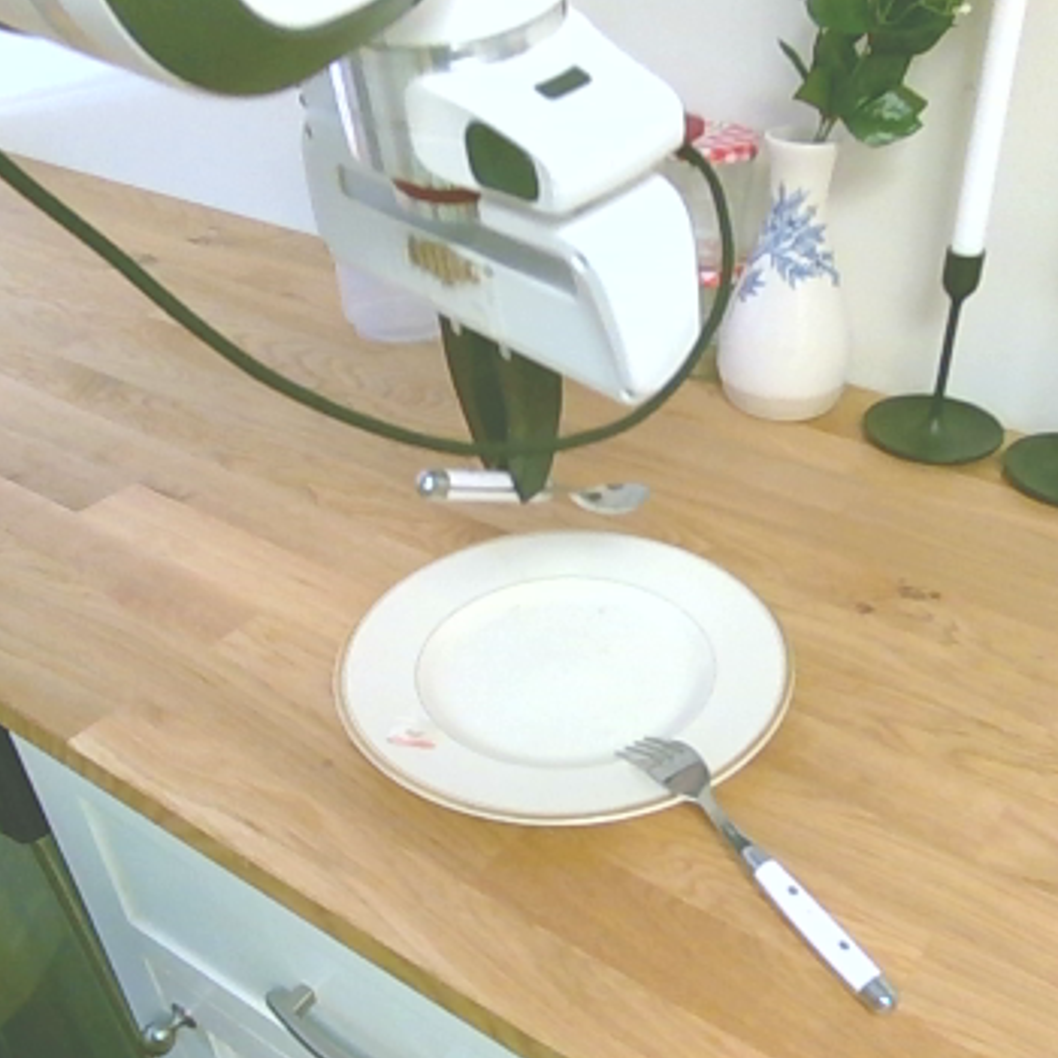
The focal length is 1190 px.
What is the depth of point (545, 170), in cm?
38.3
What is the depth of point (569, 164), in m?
0.383
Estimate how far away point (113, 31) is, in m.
0.323
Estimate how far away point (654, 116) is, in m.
0.402
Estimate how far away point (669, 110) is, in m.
0.406
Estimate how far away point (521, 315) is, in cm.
46.1
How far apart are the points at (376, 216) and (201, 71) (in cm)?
17.5
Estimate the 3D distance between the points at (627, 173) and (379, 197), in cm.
14.0
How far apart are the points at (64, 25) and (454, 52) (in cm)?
11.7
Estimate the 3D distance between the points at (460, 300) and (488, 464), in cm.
9.4
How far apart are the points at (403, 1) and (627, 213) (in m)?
0.101
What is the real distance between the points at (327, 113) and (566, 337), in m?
0.143
